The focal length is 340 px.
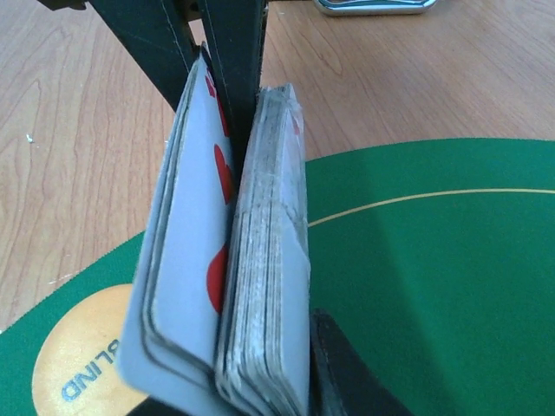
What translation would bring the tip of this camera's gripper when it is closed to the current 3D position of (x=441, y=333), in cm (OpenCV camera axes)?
(5.4, 1.1, 1.9)

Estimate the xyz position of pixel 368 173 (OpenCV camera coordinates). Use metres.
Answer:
(0.044, -0.016, 0.162)

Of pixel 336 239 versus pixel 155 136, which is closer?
pixel 336 239

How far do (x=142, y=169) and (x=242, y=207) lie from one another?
0.406ft

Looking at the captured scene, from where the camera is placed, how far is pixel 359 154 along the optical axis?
17.1cm

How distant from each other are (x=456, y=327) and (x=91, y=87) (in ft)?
0.808

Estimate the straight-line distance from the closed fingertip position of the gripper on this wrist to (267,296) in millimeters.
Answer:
46

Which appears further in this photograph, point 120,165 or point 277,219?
point 120,165

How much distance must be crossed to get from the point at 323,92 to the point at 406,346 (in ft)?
0.506

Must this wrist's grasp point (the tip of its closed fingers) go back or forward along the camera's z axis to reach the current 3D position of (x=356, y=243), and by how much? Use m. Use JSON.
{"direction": "forward", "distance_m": 0.042}

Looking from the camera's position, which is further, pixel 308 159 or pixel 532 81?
pixel 532 81

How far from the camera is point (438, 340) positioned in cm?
11.3

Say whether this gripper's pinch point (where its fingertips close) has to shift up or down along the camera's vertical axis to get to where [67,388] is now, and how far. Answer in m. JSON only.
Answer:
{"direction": "down", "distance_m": 0.024}

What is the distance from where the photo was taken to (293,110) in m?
0.094

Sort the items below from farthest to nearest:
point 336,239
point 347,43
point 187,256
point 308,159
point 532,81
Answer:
1. point 347,43
2. point 532,81
3. point 308,159
4. point 336,239
5. point 187,256

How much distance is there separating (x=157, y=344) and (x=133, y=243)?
0.109 metres

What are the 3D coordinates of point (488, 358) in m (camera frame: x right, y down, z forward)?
(0.068, 0.049, 0.109)

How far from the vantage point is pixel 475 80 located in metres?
0.214

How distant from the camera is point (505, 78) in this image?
21.4cm

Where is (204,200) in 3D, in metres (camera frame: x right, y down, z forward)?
(-0.013, -0.001, 0.062)

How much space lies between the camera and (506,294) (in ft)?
0.400

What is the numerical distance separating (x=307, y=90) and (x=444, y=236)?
0.123 metres

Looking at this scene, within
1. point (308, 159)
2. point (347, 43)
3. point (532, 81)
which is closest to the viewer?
point (308, 159)

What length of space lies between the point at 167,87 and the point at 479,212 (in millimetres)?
133

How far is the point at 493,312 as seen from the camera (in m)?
0.118

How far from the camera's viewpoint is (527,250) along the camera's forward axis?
13.3 cm

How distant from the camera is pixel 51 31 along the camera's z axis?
0.924 feet
